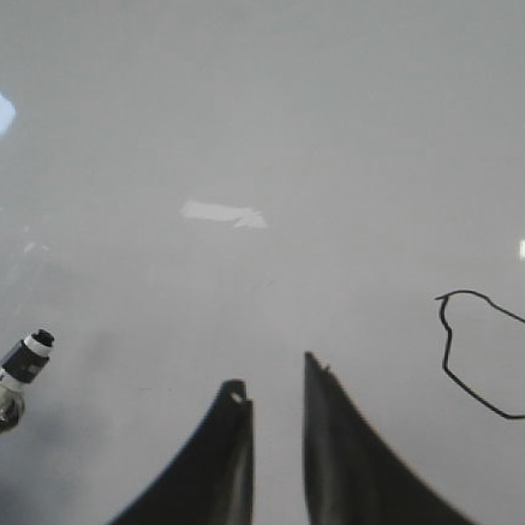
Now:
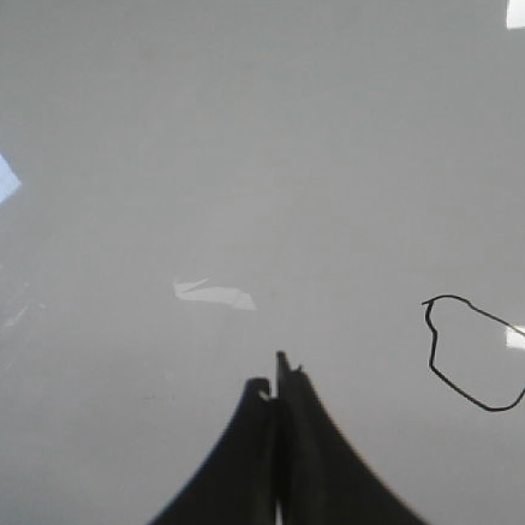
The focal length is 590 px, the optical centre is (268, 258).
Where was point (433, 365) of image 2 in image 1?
[446, 366]
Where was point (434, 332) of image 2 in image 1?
[448, 330]
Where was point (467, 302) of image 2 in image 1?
[488, 299]
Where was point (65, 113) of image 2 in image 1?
[57, 51]
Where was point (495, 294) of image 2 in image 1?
[523, 292]
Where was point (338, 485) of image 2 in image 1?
on the gripper
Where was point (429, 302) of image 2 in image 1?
[444, 297]
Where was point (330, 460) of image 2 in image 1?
on the gripper
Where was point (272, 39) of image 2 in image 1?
out of view
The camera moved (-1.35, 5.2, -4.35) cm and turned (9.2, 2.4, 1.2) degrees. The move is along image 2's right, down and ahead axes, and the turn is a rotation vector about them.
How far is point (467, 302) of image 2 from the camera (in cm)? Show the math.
Same point in image 1: (488, 299)
Lens distortion: small
Corrected for the turn = (488, 299) rotated by (-9.2, -2.4, -1.2) degrees = (467, 390)
Shift in y = 390 - 302 = 88 px
Pixels from centre = 390 - 258 = 132 px
Depth = (focal length × move down - pixels from centre × move ahead) / shift = (590 × 5.2 - 132 × (-4.35)) / 88 = (3068 - (-574.2)) / 88 = 3642.2 / 88 = 41.4 cm
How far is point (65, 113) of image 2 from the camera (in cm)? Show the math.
Same point in image 1: (57, 51)
Lens distortion: small
Corrected for the turn = (57, 51) rotated by (-9.2, -2.4, -1.2) degrees = (35, 155)
Shift in y = 155 - 113 = 42 px
Pixels from centre = 155 - 258 = -103 px
Depth = (focal length × move down - pixels from centre × move ahead) / shift = (590 × 5.2 - (-103) × (-4.35)) / 42 = (3068 - 448.05) / 42 = 2619.95 / 42 = 62.4 cm
